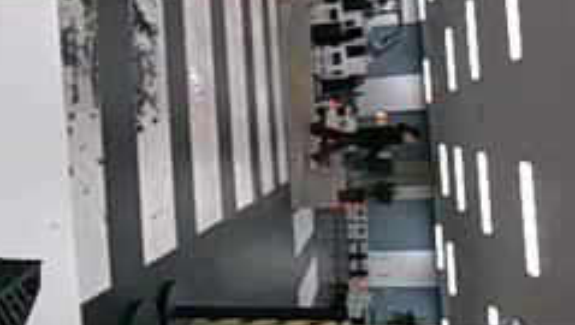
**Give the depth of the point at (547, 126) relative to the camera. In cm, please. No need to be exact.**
531

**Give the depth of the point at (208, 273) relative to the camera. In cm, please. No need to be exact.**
330

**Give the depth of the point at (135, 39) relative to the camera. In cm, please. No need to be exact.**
239

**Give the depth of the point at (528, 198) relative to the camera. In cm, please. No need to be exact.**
602

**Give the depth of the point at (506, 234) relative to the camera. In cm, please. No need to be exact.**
728

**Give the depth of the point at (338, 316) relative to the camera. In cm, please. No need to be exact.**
255

